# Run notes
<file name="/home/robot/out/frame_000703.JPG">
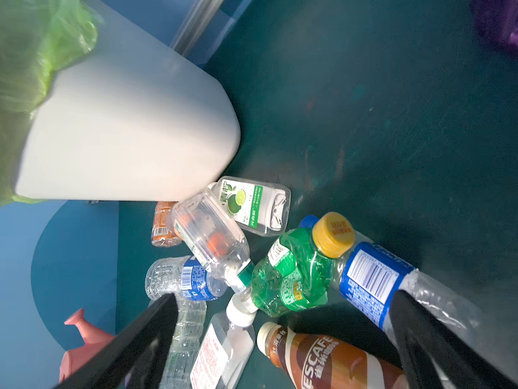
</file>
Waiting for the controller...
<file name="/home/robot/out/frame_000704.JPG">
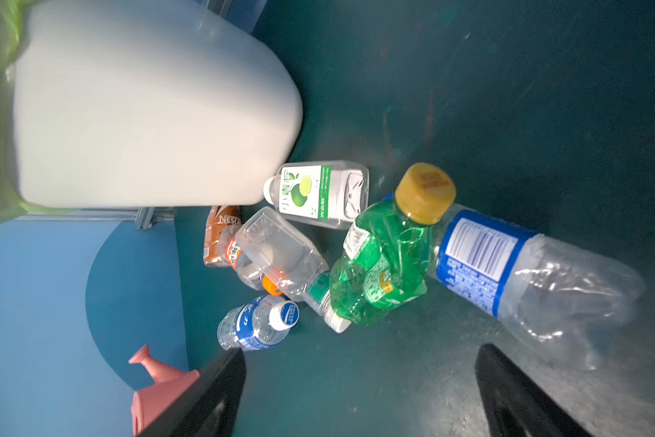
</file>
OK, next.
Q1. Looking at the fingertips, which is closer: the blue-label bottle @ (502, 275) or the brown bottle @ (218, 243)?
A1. blue-label bottle

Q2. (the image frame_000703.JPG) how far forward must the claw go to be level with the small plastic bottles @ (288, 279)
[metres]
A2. 0.088

